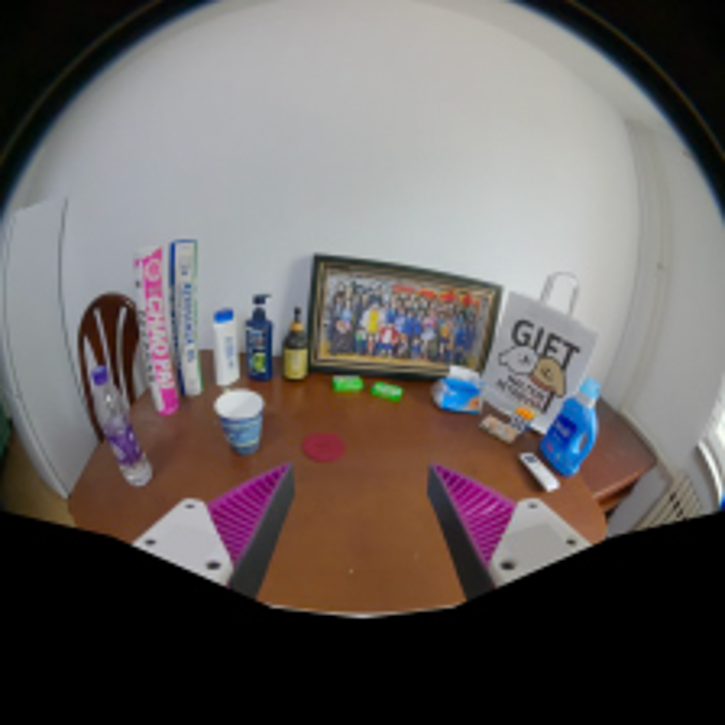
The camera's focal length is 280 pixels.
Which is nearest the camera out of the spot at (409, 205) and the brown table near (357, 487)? The brown table near (357, 487) is closer to the camera.
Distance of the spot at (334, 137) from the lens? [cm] The camera is 63.3 cm from the spot at (334, 137).
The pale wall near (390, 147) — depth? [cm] I'd estimate 66.5 cm.
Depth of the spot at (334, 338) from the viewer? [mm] About 835 mm from the camera.
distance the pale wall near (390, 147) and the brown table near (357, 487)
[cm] It's about 89.7 cm.
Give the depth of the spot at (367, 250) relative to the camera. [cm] Estimated at 80.3 cm.
